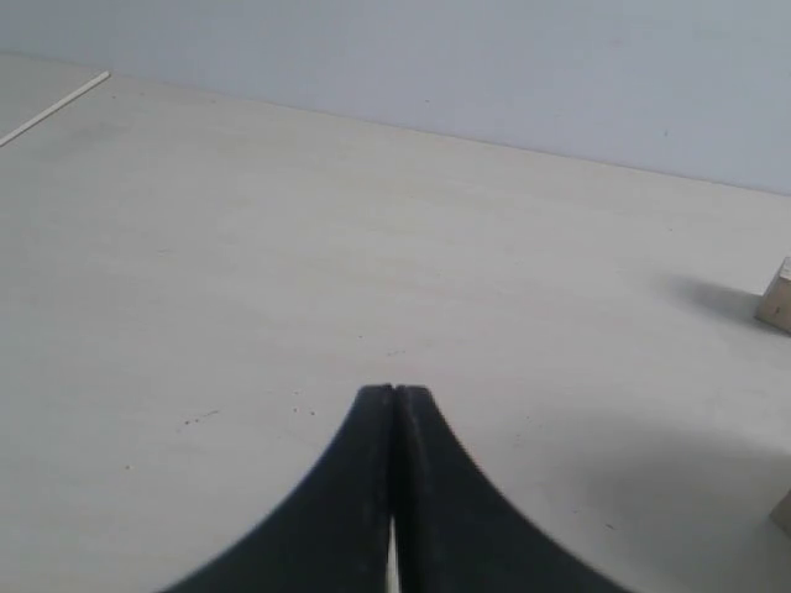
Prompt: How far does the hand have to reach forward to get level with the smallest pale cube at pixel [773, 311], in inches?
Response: 12.3 inches

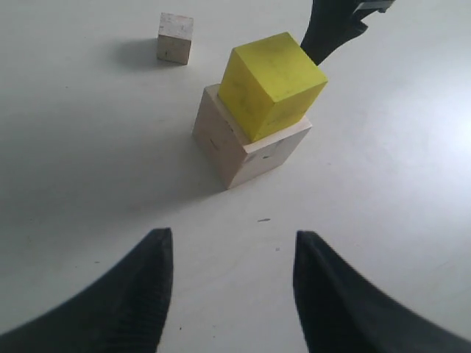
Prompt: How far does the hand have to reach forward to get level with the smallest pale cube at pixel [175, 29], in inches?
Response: 13.8 inches

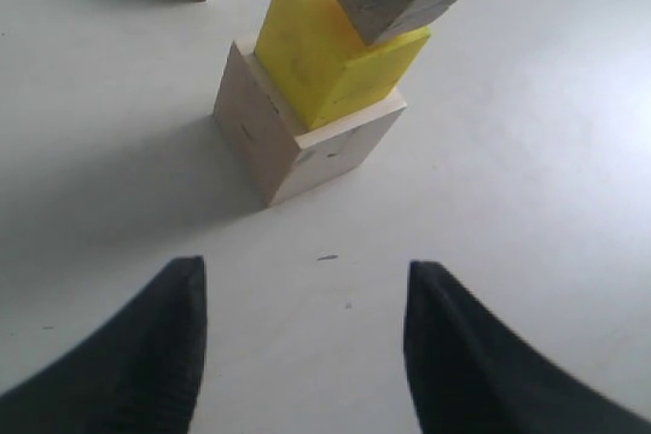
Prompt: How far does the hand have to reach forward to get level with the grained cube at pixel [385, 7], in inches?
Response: 6.0 inches

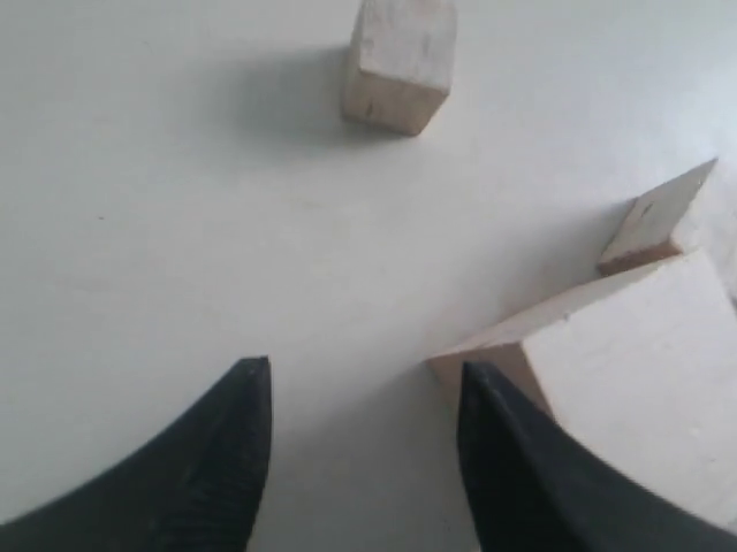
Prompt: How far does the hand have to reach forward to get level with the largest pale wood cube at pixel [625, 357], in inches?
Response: 2.1 inches

